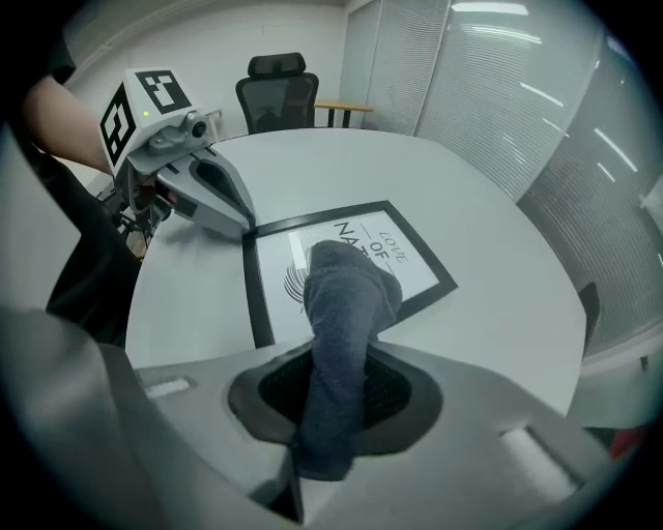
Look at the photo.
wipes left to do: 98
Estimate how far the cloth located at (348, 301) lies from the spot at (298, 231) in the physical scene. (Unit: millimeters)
122

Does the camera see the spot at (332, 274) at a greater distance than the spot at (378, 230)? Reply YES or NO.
NO

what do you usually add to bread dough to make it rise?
yeast

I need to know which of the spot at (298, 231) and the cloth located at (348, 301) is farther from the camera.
spot at (298, 231)

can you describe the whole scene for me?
a gripper is holding a dark grey-blue cloth over a framed print lying on a white table. another gripper with black and white markers on it is at the left edge of the frame, with a person's arm behind it. in the background there's a black office chair and a wall of glass panels with blinds.

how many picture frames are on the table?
there's one picture frame.

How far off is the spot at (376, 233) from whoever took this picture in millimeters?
191

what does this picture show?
it's a wide-angle view from a gripper holding a cloth above a framed print on a white table, with a second gripper beside it.

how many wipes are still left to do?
98 wipes

